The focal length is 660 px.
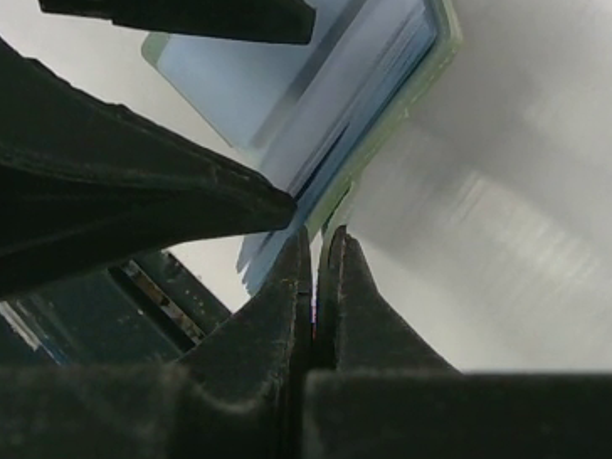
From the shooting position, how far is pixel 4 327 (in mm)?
363

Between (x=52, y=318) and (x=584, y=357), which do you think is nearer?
(x=584, y=357)

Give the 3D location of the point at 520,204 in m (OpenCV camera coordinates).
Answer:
(0.070, -0.008, 0.210)

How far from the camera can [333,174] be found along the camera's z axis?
0.171 metres

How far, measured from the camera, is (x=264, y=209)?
16.3 cm

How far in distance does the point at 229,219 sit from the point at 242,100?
0.093 metres

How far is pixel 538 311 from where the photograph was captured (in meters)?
0.215

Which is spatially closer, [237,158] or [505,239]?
[505,239]

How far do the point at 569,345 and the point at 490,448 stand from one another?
198 mm

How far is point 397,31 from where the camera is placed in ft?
0.674

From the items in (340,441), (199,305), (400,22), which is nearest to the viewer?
(340,441)

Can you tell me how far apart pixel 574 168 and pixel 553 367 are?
0.219ft

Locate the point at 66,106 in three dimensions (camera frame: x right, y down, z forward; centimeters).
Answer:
(-4.1, -2.1, 11.6)

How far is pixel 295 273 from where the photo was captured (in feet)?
0.394

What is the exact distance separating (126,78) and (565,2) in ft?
0.598

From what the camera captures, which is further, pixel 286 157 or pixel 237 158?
pixel 237 158

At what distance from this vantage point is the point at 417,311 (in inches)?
9.39

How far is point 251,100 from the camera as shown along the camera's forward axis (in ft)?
0.799

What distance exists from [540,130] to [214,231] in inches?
4.20

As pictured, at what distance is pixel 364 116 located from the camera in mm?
167

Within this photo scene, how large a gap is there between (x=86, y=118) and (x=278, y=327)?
5.4 centimetres

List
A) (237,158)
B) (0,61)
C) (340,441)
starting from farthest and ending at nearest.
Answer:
1. (237,158)
2. (0,61)
3. (340,441)

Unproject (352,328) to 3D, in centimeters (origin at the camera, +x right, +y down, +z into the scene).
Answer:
(0.7, 1.4, 9.4)
